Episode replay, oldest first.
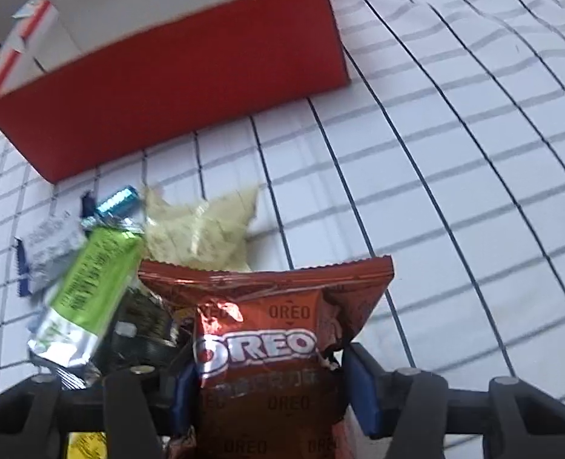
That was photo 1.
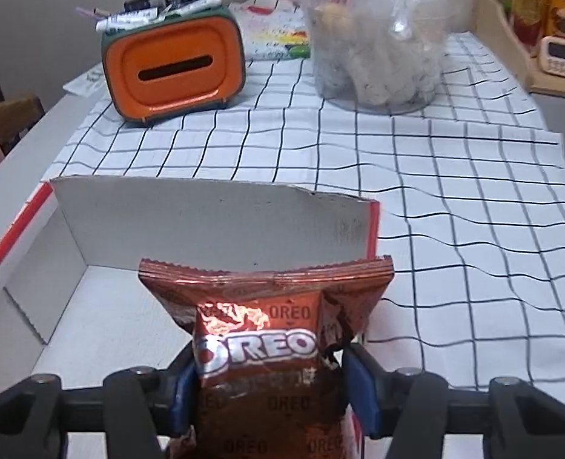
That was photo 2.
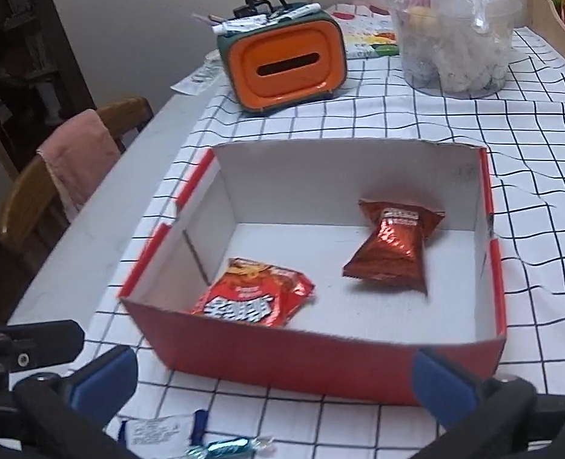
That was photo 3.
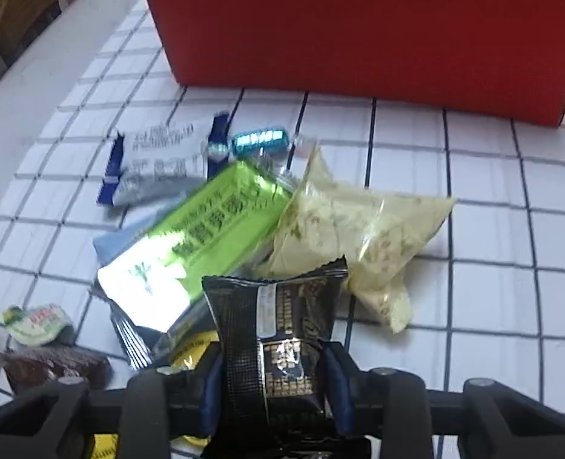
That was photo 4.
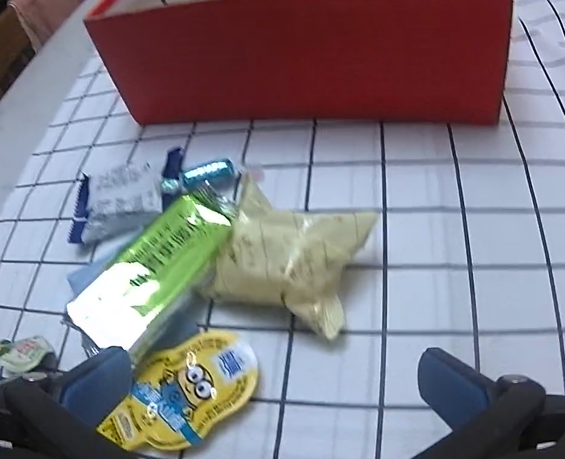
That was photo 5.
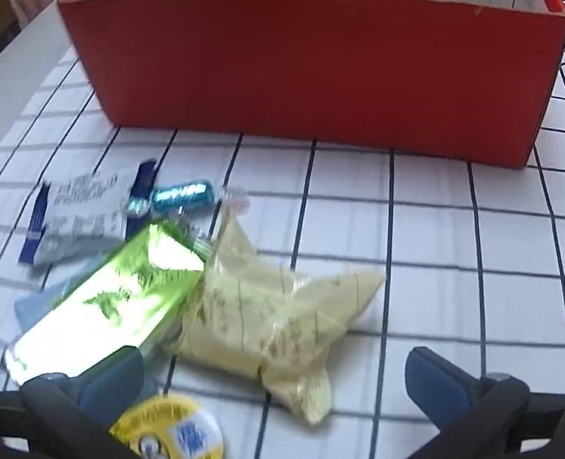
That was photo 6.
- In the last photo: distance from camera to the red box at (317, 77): 0.227 meters
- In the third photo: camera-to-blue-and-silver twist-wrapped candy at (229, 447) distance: 0.315 meters
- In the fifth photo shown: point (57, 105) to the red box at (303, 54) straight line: 0.291 meters
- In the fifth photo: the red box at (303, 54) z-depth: 0.265 meters
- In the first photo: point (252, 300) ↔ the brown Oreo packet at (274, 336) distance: 0.013 meters
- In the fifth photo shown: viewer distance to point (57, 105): 0.417 meters
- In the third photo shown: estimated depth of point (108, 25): 1.111 meters
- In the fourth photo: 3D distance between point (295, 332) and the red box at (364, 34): 0.194 meters
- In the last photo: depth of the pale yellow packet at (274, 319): 0.163 meters
